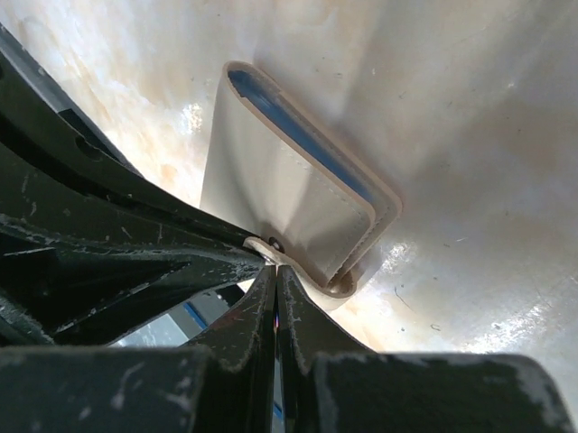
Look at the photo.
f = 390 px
[request] I want the one farther from the camera, pixel x=324, y=50 or pixel x=554, y=114.
[reply] In this photo, of pixel x=324, y=50 and pixel x=554, y=114, the more distant one is pixel x=324, y=50.
[request] From the camera, how far is pixel x=67, y=243 in inches? No need to be exact.
[reply] The depth of pixel x=67, y=243 is 4 inches.
[request] Checking: how far is pixel x=412, y=93 from my camera right now in inches? No need to be exact.
[reply] Pixel x=412, y=93 is at a depth of 4 inches.
